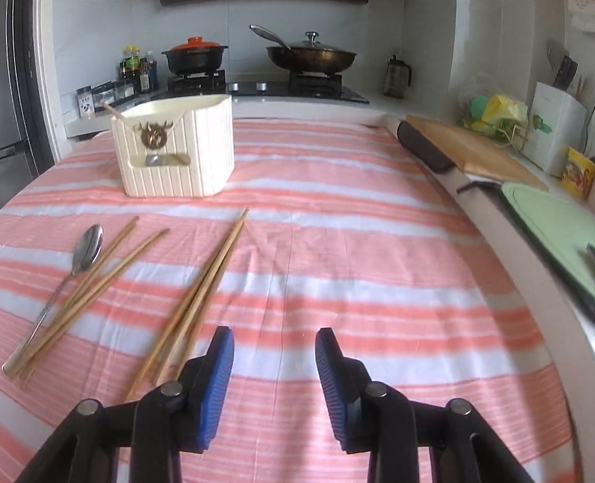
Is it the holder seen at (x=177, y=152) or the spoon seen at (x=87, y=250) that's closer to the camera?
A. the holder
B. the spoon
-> B
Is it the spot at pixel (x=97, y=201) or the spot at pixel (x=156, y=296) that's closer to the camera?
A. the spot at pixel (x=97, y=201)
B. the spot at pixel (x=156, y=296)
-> B
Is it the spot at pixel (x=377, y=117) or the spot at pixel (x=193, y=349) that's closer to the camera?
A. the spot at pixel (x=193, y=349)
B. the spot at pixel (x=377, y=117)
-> A
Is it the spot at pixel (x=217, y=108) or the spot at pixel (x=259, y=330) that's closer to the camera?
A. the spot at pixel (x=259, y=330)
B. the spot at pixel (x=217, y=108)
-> A
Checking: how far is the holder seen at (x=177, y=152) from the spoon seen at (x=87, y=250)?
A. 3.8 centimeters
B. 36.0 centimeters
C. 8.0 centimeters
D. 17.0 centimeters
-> D
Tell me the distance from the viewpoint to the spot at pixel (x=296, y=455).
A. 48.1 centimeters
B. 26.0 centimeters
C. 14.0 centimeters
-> C
